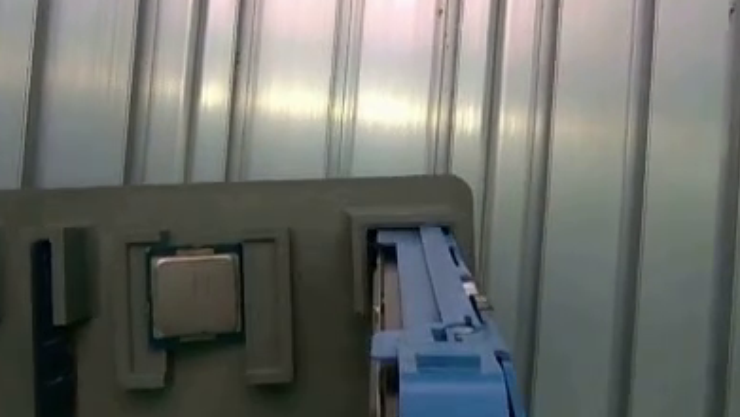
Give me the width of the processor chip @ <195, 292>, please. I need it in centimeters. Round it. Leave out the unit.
3

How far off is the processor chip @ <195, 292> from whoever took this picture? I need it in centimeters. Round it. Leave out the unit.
28

